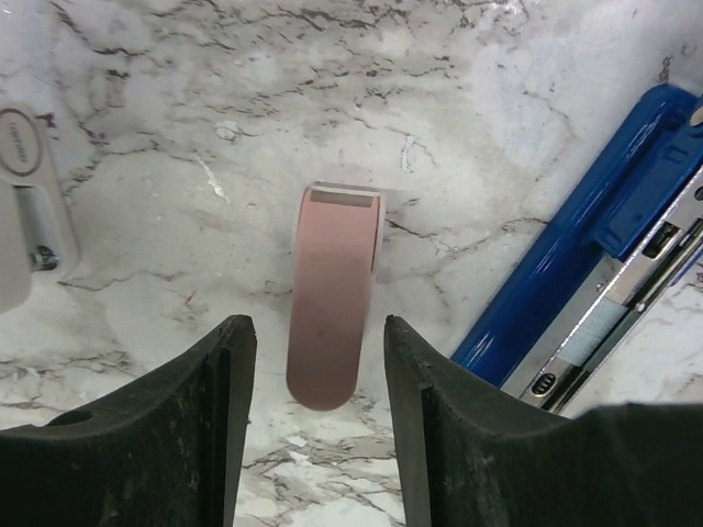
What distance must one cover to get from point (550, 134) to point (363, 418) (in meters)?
0.131

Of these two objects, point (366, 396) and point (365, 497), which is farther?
point (365, 497)

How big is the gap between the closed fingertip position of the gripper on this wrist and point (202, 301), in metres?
0.058

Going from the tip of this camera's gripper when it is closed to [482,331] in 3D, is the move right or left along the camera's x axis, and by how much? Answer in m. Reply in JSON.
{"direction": "right", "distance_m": 0.058}

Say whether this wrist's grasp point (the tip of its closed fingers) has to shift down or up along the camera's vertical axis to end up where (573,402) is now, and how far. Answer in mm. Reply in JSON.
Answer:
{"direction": "down", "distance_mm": 36}

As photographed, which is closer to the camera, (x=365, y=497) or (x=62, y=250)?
(x=62, y=250)

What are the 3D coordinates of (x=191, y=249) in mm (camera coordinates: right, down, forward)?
(-59, -5, 173)

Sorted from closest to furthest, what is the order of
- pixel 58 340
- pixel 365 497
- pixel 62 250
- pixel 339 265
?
pixel 339 265 < pixel 62 250 < pixel 58 340 < pixel 365 497

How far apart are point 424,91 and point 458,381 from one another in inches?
3.66

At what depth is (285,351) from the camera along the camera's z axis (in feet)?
0.622

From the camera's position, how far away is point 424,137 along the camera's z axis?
0.499 feet

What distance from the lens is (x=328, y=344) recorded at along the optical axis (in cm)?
14.3

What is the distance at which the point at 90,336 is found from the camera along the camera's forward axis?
0.631ft

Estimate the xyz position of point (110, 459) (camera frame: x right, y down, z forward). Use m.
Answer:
(-0.028, 0.023, 0.054)

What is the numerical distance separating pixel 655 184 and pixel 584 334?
47 mm

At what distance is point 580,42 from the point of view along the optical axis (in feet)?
0.454

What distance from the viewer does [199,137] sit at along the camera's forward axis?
15.6 centimetres

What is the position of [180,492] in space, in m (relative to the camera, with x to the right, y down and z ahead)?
(-0.028, 0.038, 0.078)

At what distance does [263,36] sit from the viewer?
0.466 ft

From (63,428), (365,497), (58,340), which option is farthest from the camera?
(365,497)

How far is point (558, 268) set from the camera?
158 millimetres

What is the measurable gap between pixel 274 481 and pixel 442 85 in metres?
0.185

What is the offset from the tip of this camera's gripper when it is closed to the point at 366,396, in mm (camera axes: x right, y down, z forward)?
(17, 35, 48)

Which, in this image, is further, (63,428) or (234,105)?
(234,105)

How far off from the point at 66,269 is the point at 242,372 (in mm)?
94

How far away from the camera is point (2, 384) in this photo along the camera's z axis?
206 millimetres

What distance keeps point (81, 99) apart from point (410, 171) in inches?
4.35
